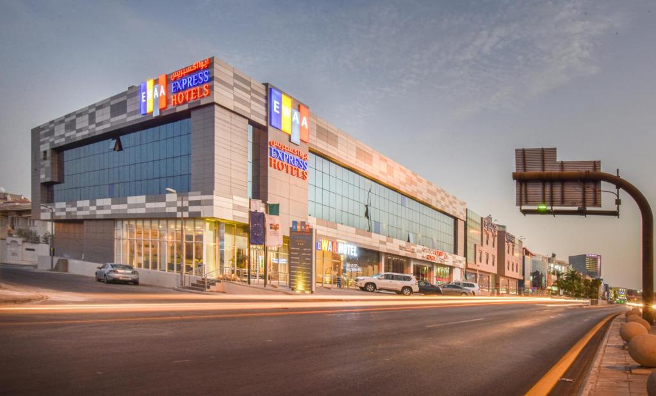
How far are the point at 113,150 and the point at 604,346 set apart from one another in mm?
46530

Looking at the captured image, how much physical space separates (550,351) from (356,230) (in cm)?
4825

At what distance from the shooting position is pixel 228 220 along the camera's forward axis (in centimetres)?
4150

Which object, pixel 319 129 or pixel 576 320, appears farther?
pixel 319 129

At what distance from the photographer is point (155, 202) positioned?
144 ft

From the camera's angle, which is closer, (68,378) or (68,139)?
(68,378)

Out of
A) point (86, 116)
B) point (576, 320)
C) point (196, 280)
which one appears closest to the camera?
point (576, 320)

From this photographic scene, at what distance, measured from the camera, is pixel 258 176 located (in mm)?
44438

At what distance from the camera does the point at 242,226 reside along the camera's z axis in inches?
1759

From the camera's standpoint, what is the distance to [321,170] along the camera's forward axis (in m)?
53.7

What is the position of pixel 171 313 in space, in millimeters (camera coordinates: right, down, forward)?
(-4807, 3548, 15883)

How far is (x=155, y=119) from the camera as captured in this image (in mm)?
44031

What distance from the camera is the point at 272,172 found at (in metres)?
44.8

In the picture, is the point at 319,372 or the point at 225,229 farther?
the point at 225,229

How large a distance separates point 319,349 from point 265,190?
34681 mm

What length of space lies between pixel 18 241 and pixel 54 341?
7692 centimetres

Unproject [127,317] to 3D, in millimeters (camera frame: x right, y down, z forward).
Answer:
(-5360, 3189, 13812)

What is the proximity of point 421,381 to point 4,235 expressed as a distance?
8760cm

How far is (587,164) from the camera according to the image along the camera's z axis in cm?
1809

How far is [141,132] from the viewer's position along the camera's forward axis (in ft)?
154

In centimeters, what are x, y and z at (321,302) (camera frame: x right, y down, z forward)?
(-34, 589, 2911)

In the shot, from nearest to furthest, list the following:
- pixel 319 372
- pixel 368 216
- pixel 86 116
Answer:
pixel 319 372, pixel 86 116, pixel 368 216

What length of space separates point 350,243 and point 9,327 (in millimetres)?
49436
